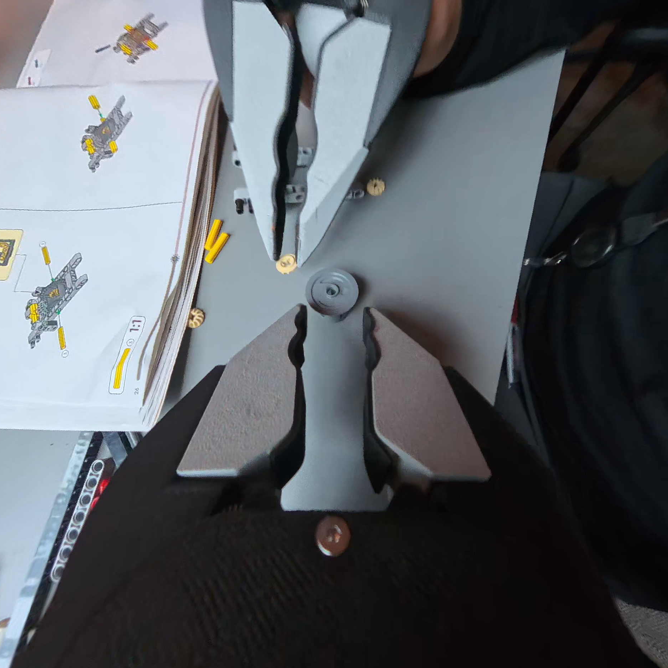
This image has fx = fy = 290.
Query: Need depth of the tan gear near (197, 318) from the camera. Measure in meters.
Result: 0.181 meters
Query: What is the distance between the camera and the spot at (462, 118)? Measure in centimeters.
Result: 21.4 centimeters
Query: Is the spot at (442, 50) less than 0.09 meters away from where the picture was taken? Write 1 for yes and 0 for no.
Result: 0
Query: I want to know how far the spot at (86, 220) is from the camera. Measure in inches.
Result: 8.1 inches
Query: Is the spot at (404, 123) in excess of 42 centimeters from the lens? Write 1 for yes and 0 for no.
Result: 0
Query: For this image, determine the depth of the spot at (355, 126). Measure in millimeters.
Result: 125 millimeters
